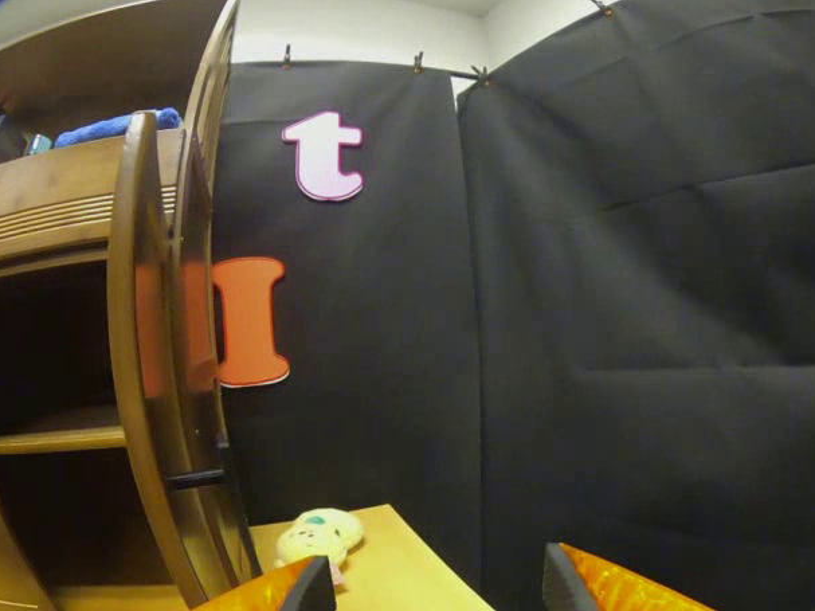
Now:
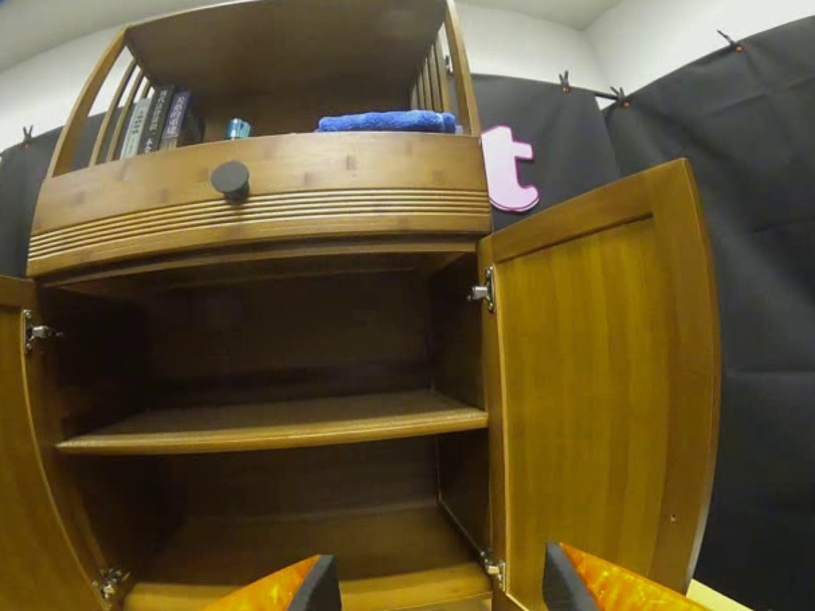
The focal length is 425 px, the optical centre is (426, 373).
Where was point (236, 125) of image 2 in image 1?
[38, 140]
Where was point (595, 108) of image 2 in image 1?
[448, 88]
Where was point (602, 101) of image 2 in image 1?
[459, 81]
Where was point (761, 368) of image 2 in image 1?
[610, 365]
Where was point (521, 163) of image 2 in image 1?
[346, 149]
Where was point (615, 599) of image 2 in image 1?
on the gripper
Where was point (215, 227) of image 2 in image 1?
out of view
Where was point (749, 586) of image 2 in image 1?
hidden
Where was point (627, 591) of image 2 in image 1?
on the gripper
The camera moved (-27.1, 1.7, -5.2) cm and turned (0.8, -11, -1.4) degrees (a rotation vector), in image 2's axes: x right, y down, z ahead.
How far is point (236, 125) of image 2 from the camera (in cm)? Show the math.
Match in image 1: (38, 140)
Lens distortion: too large to triangulate
Estimated depth: about 61.3 cm
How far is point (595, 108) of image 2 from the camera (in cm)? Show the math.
Match in image 1: (448, 88)
Lens distortion: too large to triangulate
Estimated depth: about 109.5 cm
